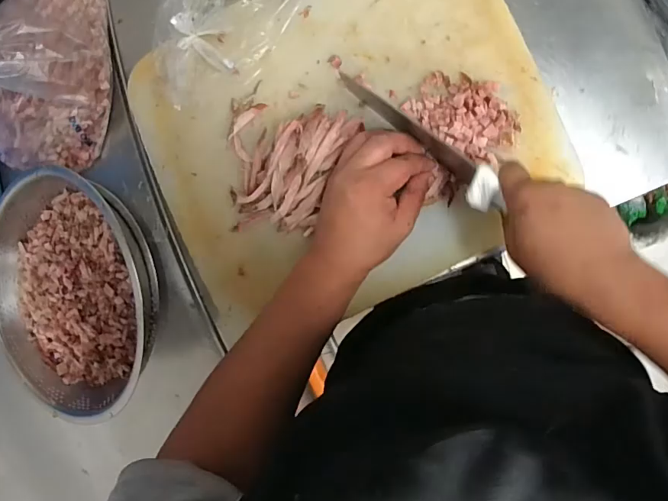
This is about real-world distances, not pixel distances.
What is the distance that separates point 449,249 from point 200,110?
0.283m

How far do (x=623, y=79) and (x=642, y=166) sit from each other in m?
0.102

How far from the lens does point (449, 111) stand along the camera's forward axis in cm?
41.4

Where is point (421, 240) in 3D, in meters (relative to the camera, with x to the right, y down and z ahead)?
(0.080, -0.009, 0.427)

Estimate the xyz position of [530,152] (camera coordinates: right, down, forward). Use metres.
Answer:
(0.183, -0.095, 0.411)

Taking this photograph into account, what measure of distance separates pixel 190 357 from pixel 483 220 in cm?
35.7

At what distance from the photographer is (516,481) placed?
0.638ft

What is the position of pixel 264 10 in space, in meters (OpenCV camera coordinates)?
(-0.080, -0.237, 0.425)

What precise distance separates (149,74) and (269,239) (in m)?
0.221

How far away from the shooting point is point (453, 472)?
0.212 metres

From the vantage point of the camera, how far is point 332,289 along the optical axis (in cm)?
37.5

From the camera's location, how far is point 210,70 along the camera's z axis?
43.0 centimetres

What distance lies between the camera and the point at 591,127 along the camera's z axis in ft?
1.394

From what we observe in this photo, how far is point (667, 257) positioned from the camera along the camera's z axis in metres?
1.157

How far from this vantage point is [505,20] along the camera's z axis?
1.318ft

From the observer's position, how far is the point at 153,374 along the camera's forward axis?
0.522 meters
